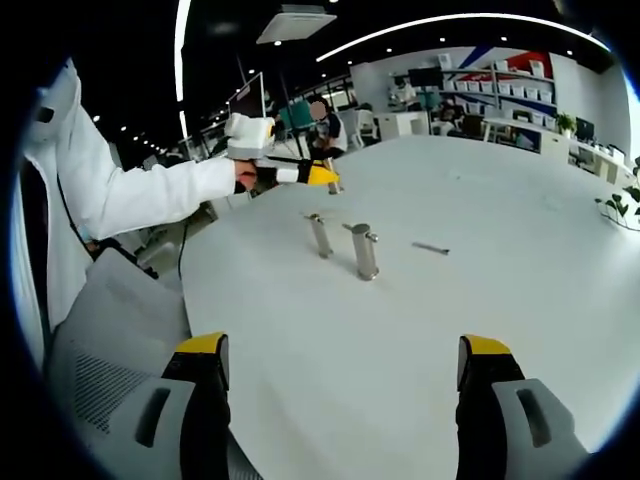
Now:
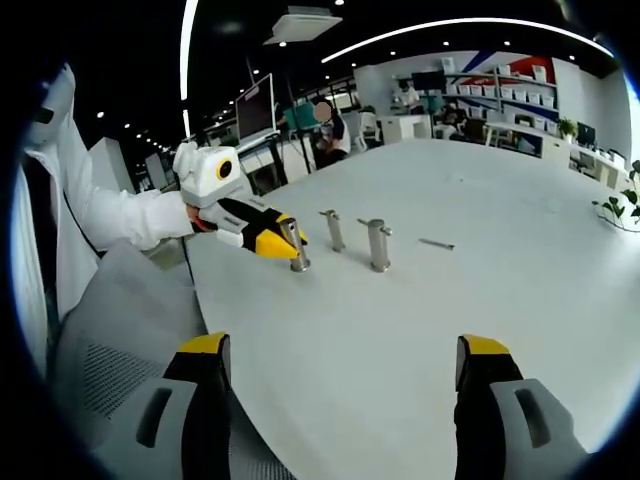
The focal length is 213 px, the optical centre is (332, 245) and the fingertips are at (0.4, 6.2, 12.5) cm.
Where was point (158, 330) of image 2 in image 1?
[147, 339]
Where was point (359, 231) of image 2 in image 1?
[345, 236]
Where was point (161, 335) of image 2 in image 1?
[150, 343]
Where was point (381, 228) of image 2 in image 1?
[366, 234]
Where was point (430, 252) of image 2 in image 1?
[423, 257]
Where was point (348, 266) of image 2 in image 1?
[335, 273]
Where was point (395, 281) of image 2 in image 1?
[385, 288]
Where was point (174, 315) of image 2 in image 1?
[162, 323]
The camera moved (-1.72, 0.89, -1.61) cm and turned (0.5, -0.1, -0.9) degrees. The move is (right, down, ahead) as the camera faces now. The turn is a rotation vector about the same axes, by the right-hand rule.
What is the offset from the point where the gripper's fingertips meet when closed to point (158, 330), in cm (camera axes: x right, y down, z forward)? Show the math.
In image 1: (147, 339)
Lens distortion: too large to triangulate
Depth ~ 18.9 cm
Right of the camera ~ -22.5 cm
Down from the camera ~ 11.1 cm
Offset = (right, down, depth) - fingertips = (-22.5, 11.1, 18.9) - (0.4, 6.2, 12.5) = (-22.9, 4.9, 6.4) cm
Would closing now pinch that exact spot? no
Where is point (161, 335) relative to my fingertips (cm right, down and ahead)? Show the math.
In image 1: (150, 343)
Lens distortion: too large to triangulate
Depth ~ 18.7 cm
Right of the camera ~ -21.9 cm
Down from the camera ~ 11.6 cm
Offset = (right, down, depth) - fingertips = (-21.9, 11.6, 18.7) - (0.4, 6.2, 12.5) = (-22.3, 5.4, 6.2) cm
Would closing now pinch that exact spot? no
